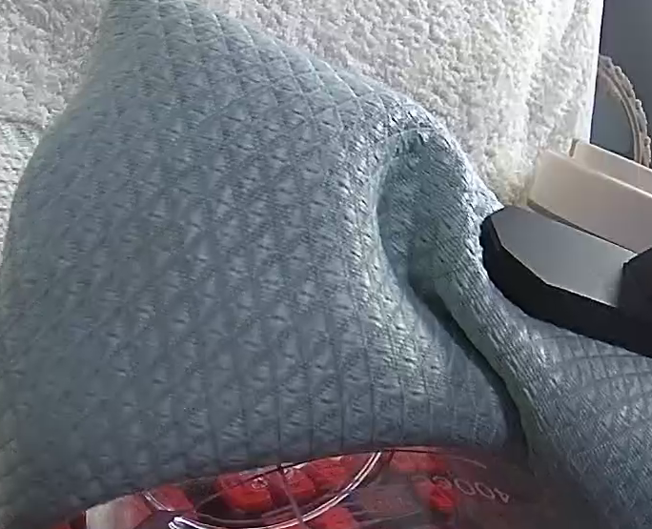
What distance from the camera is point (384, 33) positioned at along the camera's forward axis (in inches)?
9.40

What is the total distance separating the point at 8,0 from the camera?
0.480 feet

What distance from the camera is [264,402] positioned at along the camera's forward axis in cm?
7.8

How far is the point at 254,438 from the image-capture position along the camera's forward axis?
77mm

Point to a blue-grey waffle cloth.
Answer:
(229, 321)
